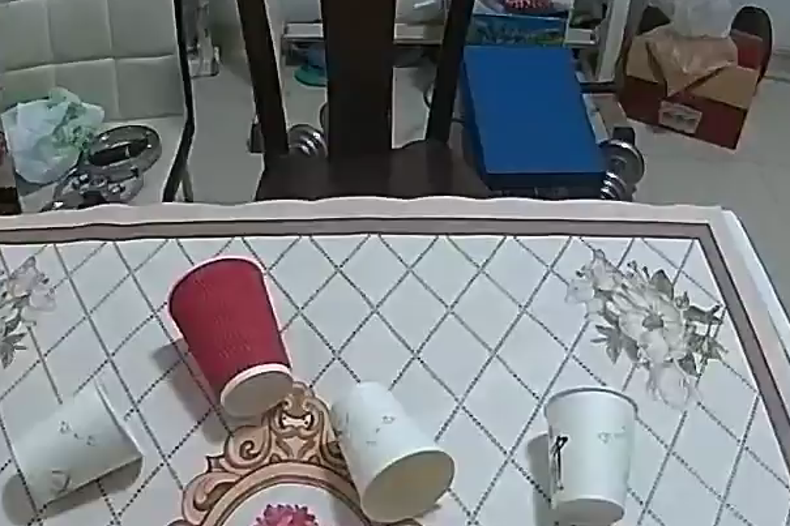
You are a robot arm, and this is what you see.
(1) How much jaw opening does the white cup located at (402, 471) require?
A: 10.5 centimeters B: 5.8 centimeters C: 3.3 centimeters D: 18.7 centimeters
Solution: B
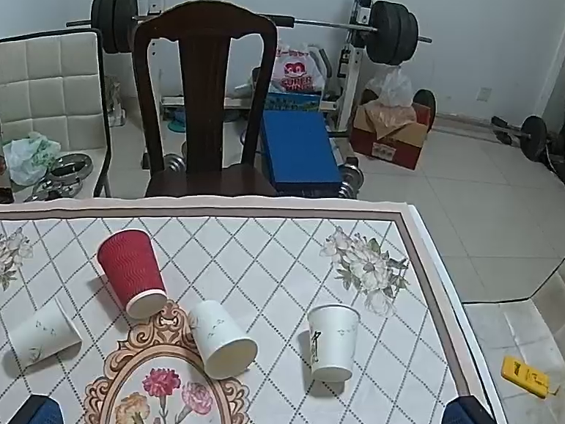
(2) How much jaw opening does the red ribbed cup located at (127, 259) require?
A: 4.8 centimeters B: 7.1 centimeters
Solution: B
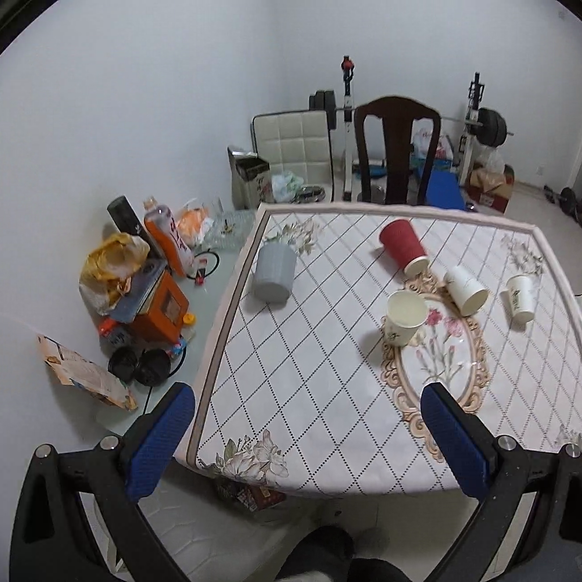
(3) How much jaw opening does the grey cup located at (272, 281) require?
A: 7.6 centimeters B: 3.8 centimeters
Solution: A
